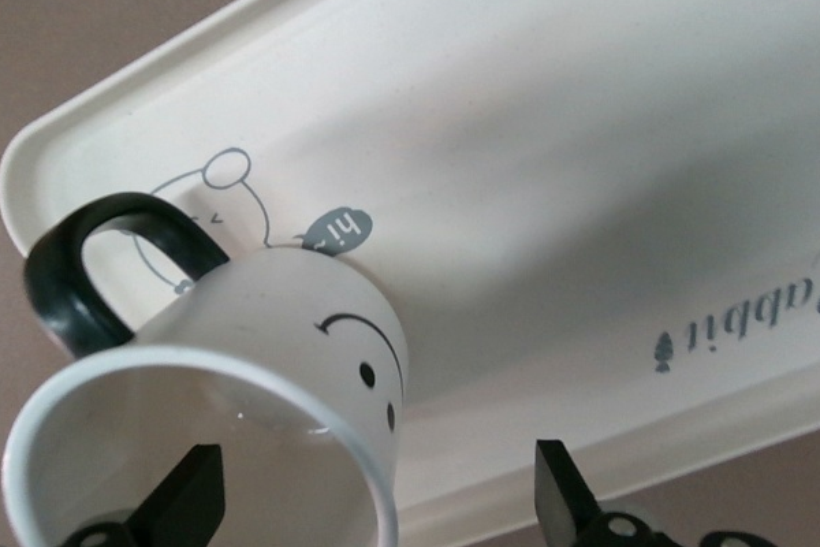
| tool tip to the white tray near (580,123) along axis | 2 centimeters |
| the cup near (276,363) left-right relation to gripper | left |
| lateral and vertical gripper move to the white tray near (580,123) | 7 centimeters to the right, 10 centimeters up |
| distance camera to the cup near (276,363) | 12 centimeters |
